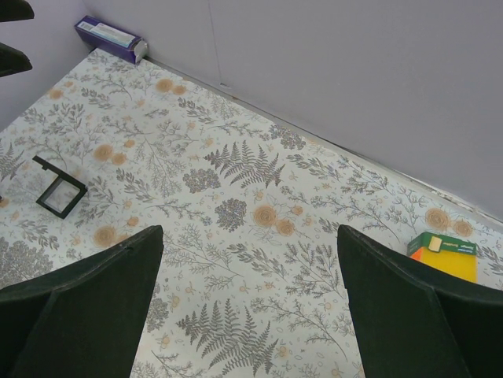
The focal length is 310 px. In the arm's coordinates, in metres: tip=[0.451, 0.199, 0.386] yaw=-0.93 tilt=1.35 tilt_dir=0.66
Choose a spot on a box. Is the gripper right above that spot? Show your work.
Box: at (451, 255)
Where the gripper would land: (269, 313)
Gap right in the picture: about 0.255 m
Gap up in the picture: about 0.066 m
Picture right, in the arm's axes = (cos(yaw), sin(yaw)) = (cos(-0.93), sin(-0.93)) = (0.598, -0.802)
Picture up, in the arm's axes = (-sin(yaw), cos(yaw)) = (0.802, 0.598)
Move = gap right * picture right + gap up * picture up = 0.255 * (0.598, -0.802) + 0.066 * (0.802, 0.598) = (0.205, -0.165) m
Goal = tip + move = (0.451, 0.199) + (0.205, -0.165) = (0.656, 0.034) m
Distance to move = sqrt(0.205^2 + (-0.165)^2) = 0.263 m
Lined up (within 0.02 m)? 0.263 >= 0.02, so no
